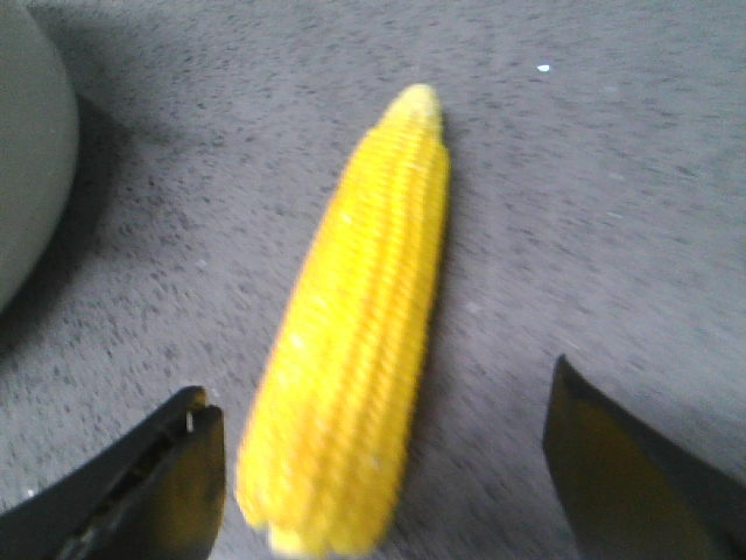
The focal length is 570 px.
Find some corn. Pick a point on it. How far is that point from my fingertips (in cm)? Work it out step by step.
Where the fingertips would meet: at (384, 424), depth: about 11.7 cm
Corn: at (322, 454), depth: about 17.1 cm
Forward = object depth - fingertip depth = 17.1 - 11.7 = 5.4 cm
Right of the fingertips: about -1.7 cm
Down from the fingertips: about 2.4 cm
Straight-line distance = sqrt(forward^2 + right^2 + down^2) = sqrt(5.4^2 + (-1.7)^2 + 2.4^2) = 6.1 cm
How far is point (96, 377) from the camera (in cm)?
24.1
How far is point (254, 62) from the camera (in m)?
0.315
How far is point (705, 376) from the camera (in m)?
0.206
